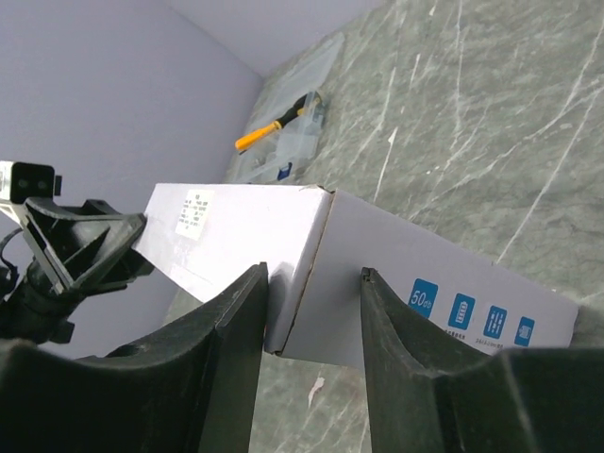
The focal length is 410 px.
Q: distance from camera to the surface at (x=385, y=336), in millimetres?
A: 83 millimetres
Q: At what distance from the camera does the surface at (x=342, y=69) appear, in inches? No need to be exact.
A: 26 inches
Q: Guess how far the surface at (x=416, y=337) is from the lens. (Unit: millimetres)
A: 82 millimetres
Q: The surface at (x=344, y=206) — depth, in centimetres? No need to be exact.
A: 14 centimetres
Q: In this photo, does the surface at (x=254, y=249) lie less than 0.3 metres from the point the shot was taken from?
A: Yes
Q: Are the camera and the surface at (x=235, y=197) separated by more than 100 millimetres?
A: Yes
